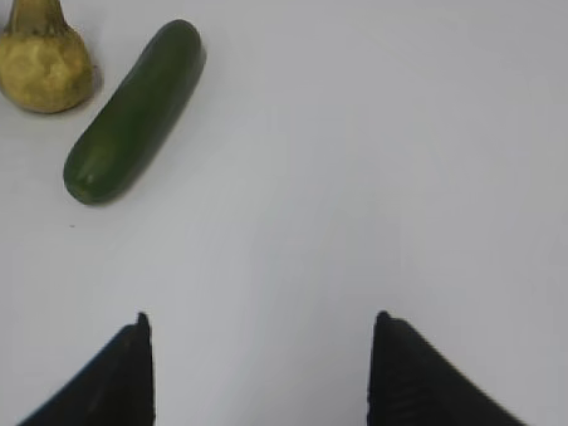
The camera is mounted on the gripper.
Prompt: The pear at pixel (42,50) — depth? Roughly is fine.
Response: 41 cm

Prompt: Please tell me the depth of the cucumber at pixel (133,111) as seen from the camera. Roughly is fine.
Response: 41 cm

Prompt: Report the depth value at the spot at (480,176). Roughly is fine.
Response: 43 cm

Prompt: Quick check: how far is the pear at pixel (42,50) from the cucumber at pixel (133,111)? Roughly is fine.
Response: 7 cm

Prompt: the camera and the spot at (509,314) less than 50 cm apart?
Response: Yes

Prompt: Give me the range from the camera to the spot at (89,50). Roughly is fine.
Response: 50 cm

